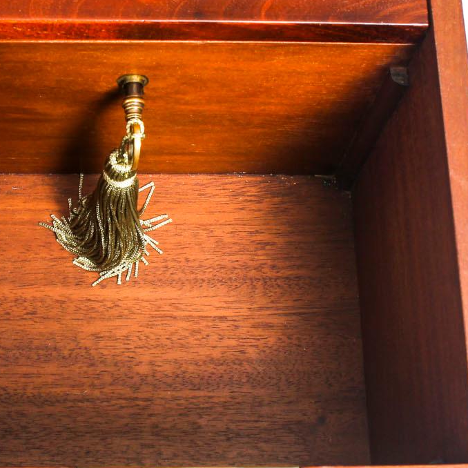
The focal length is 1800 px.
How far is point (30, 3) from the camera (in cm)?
75.3
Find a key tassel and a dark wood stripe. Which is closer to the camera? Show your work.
Key tassel: pixel (112, 204), depth ≈ 83.7 cm
Dark wood stripe: pixel (139, 7), depth ≈ 75.1 cm
Comparison: 75.1 < 83.7
Closer to the camera: dark wood stripe
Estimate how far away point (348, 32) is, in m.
0.764
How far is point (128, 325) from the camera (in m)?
0.864
